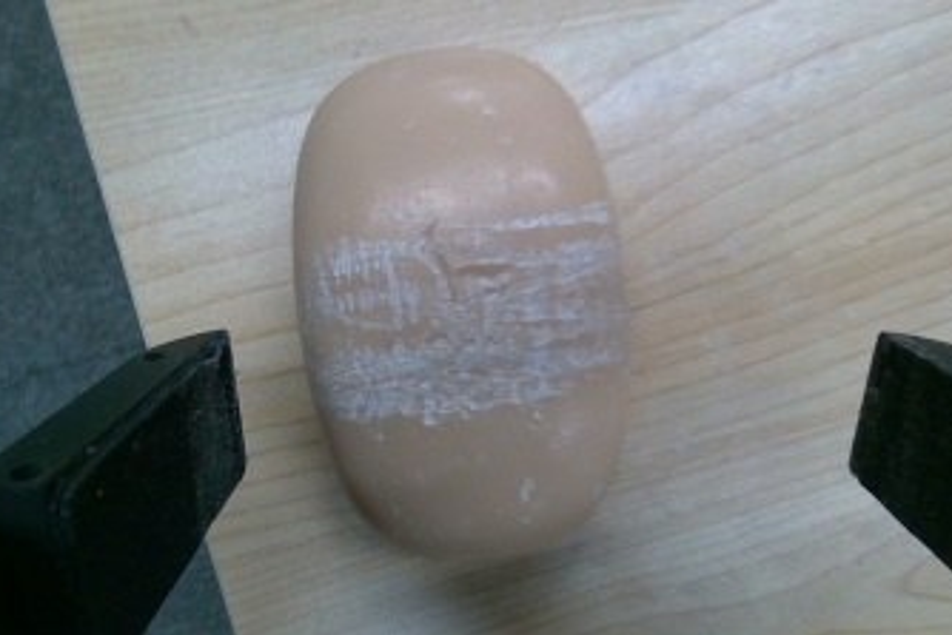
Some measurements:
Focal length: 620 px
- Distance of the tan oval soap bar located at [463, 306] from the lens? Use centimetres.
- 10.0 cm
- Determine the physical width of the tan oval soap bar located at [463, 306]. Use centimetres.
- 5.5 cm
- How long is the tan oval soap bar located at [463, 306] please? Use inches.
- 3.5 in
